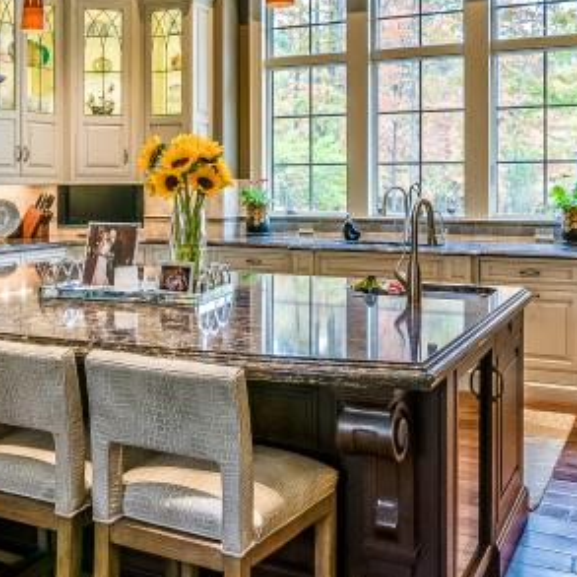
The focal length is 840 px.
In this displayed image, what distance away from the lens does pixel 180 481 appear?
214cm

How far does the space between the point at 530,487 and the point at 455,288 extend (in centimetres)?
121

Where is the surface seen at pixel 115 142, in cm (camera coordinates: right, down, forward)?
(-143, -120, 670)

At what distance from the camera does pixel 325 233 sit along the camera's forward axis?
681 cm

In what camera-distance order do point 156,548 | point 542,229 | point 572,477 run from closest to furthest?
point 156,548, point 572,477, point 542,229

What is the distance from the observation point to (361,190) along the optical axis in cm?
671

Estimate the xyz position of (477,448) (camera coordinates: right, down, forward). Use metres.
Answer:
(0.66, 0.55, 3.14)

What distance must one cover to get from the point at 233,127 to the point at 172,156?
4.00m

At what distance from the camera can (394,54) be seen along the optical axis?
6478 mm

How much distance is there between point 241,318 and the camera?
8.80 ft

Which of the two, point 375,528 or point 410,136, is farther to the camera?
point 410,136

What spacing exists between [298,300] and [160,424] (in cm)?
115

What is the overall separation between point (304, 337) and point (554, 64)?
4.48 meters

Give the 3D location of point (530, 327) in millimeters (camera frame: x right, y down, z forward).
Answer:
(1528, 230, 5549)

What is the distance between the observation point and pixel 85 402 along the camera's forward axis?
104 inches

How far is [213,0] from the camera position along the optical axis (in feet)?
22.1

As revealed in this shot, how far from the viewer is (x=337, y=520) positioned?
2.51 m

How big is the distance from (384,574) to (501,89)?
15.1 feet

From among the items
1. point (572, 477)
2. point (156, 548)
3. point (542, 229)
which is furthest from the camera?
point (542, 229)

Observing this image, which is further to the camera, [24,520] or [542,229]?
[542,229]

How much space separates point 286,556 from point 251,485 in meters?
0.69

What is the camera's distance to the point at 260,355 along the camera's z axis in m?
2.14

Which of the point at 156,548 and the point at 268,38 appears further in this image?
the point at 268,38
